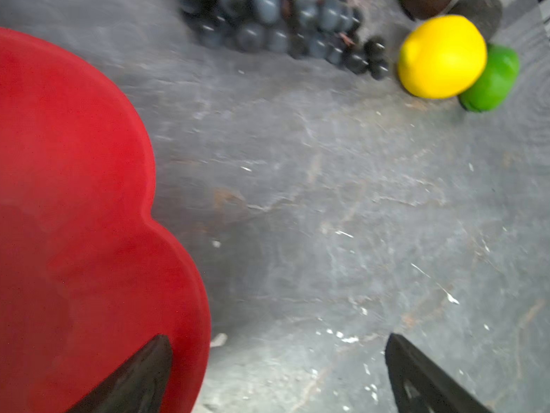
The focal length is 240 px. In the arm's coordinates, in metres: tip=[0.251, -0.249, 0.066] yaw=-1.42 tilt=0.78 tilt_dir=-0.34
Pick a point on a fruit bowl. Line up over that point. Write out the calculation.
Fruit bowl: at (69, 277)
Going straight down, the gripper lands at: (239, 313)
Gap right in the image ≈ -0.084 m
Gap up in the image ≈ 0.024 m
Image right, in the arm's axes = (cos(yaw), sin(yaw)) = (cos(-1.42), sin(-1.42)) = (0.150, -0.989)
Image up, in the arm's axes = (-sin(yaw), cos(yaw)) = (0.989, 0.150)
Move = gap right * image right + gap up * image up = -0.084 * (0.150, -0.989) + 0.024 * (0.989, 0.150) = (0.011, 0.087) m
Goal = tip + move = (0.251, -0.249) + (0.011, 0.087) = (0.262, -0.162) m
Length of the move = sqrt(0.011^2 + 0.087^2) = 0.088 m
Lined up before moving (within 0.02 m)? 0.088 >= 0.02, so no
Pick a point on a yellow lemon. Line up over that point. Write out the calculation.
Yellow lemon: at (443, 51)
Going straight down, the gripper lands at: (239, 313)
Gap right in the image ≈ 0.165 m
Gap up in the image ≈ 0.200 m
Image right, in the arm's axes = (cos(yaw), sin(yaw)) = (cos(-1.42), sin(-1.42)) = (0.150, -0.989)
Image up, in the arm's axes = (-sin(yaw), cos(yaw)) = (0.989, 0.150)
Move = gap right * image right + gap up * image up = 0.165 * (0.150, -0.989) + 0.200 * (0.989, 0.150) = (0.223, -0.133) m
Goal = tip + move = (0.251, -0.249) + (0.223, -0.133) = (0.474, -0.382) m
Length of the move = sqrt(0.223^2 + (-0.133)^2) = 0.260 m
Lined up before moving (within 0.02 m)? 0.260 >= 0.02, so no
